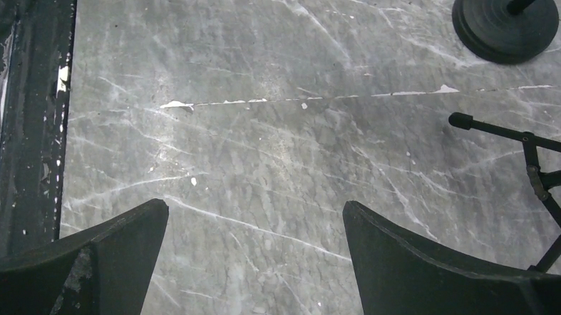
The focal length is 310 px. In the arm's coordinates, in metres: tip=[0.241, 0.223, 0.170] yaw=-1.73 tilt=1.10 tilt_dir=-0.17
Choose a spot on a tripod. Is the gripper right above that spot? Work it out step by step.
Tripod: pixel (544, 181)
Spot straight below the gripper: (255, 226)
Gap right in the picture ≈ 0.275 m
Gap up in the picture ≈ 0.041 m
Picture right, in the arm's axes = (cos(yaw), sin(yaw)) = (cos(-1.73), sin(-1.73)) = (-0.159, -0.987)
Picture up, in the arm's axes = (-sin(yaw), cos(yaw)) = (0.987, -0.159)
Move = gap right × picture right + gap up × picture up = 0.275 × (-0.159, -0.987) + 0.041 × (0.987, -0.159) = (-0.003, -0.278) m
Goal = tip + move = (0.241, 0.223) + (-0.003, -0.278) = (0.238, -0.055) m
Length of the move = √((-0.003)² + (-0.278)²) = 0.278 m
Lined up (within 0.02 m)? 0.278 ≥ 0.02, so no
